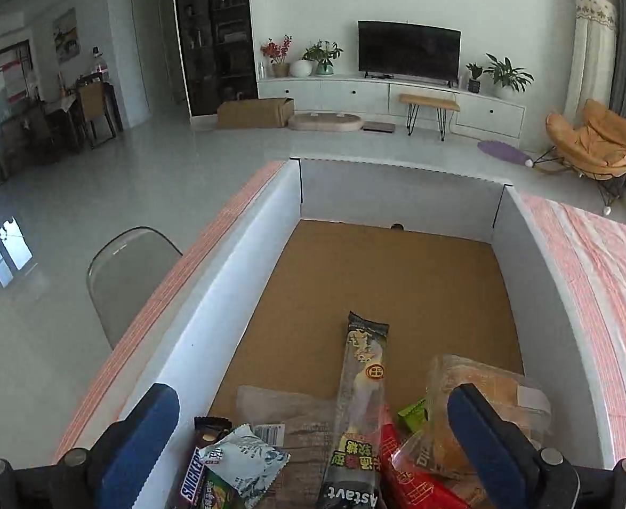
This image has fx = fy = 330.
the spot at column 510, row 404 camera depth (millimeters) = 176
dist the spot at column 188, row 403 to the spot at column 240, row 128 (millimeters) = 2836
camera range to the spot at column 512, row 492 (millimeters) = 53
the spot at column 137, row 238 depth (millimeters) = 704
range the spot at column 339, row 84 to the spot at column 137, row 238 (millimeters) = 2413
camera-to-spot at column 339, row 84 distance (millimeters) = 2549
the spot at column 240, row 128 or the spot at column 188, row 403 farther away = spot at column 240, row 128
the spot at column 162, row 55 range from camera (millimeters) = 3372
